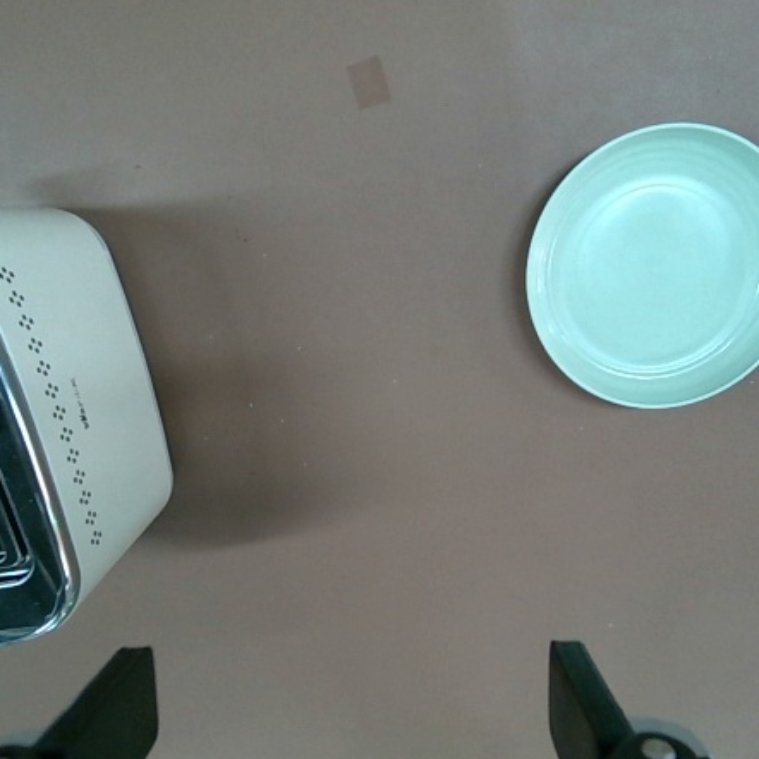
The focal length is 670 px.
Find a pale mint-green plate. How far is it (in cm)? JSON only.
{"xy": [670, 261], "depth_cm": 48.5}
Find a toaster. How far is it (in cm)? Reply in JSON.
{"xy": [6, 450], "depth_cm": 34.7}
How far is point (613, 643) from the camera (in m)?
0.578
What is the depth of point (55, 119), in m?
0.470
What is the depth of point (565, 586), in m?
0.564
